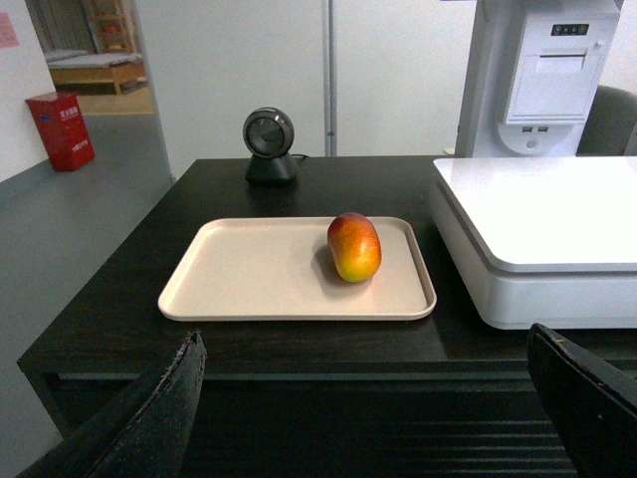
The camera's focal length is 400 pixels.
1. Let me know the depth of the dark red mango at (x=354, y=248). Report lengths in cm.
45.0 cm from the camera.
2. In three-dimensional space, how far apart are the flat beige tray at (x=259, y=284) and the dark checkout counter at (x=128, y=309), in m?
About 0.147 m.
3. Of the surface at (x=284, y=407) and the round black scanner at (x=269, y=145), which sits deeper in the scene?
The round black scanner at (x=269, y=145) is the more distant one.
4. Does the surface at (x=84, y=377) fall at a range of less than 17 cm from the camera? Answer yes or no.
No
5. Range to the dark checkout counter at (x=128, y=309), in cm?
44.5 cm from the camera.
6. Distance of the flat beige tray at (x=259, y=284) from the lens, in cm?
47.6 cm or so.
